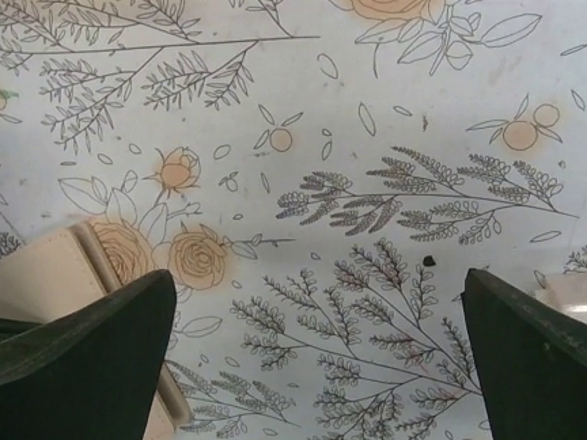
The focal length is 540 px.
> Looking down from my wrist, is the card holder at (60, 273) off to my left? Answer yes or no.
Yes.
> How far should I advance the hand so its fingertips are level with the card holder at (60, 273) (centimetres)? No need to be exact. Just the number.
5
